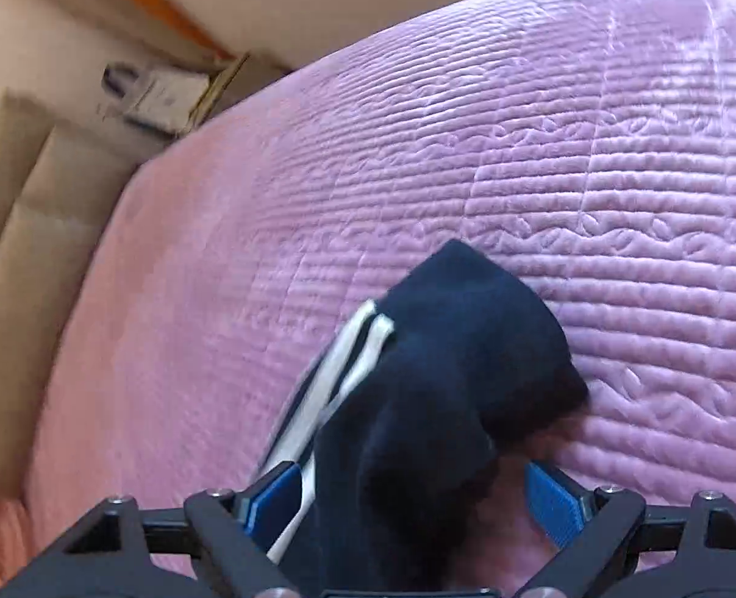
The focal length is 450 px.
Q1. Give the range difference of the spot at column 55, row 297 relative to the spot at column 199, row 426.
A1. The gap is 800 millimetres.

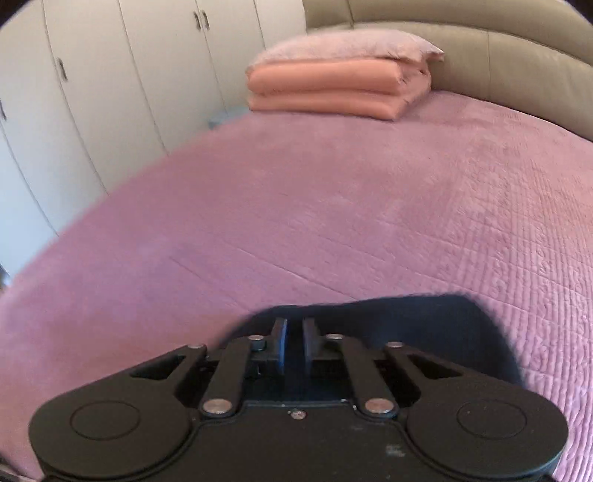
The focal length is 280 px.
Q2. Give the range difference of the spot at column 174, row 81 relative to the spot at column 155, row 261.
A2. The gap is 860 millimetres.

